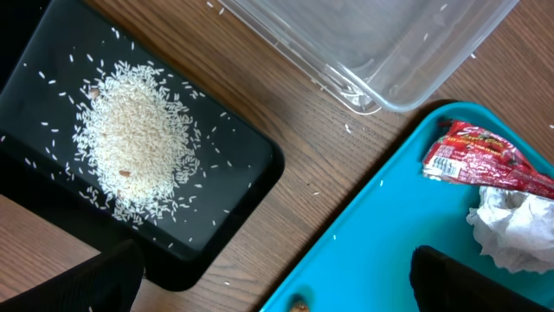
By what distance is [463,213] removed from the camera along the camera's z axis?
0.312 metres

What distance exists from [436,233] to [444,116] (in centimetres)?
13.3

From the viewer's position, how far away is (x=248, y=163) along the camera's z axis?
0.290 metres

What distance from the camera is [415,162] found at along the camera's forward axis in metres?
0.296

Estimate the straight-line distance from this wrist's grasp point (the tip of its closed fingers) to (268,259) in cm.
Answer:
24.0

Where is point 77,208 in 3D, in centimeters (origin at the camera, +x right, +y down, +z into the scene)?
(-20.8, 5.3, 28.9)

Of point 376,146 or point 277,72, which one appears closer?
point 277,72

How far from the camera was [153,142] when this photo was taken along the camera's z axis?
0.919 ft

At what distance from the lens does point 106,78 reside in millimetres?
265

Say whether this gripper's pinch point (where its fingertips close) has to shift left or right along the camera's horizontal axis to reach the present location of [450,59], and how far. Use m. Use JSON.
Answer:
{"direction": "right", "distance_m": 0.110}

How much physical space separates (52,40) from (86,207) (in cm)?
16.5

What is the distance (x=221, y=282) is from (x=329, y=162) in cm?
18.7

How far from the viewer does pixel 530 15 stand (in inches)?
10.59

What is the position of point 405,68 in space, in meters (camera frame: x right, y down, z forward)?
(0.124, -0.086, 0.271)

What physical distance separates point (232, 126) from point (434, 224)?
0.247 m

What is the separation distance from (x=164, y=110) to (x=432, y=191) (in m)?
0.293

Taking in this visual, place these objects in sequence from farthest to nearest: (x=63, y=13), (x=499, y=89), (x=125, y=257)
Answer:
(x=499, y=89)
(x=63, y=13)
(x=125, y=257)

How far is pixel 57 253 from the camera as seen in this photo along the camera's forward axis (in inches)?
12.19

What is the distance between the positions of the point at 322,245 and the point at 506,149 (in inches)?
8.20

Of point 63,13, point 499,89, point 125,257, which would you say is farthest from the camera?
point 499,89

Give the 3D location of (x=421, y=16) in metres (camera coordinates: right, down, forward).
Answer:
(0.135, -0.133, 0.262)

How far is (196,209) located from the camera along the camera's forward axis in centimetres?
29.9

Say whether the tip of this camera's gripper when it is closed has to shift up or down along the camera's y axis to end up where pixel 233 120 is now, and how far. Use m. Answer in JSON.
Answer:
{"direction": "up", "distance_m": 0.070}

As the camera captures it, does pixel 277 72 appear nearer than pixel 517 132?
Yes

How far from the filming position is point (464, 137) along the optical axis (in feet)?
0.893

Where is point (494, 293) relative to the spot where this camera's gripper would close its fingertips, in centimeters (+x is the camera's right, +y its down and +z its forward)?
(5.0, -0.3, -3.3)
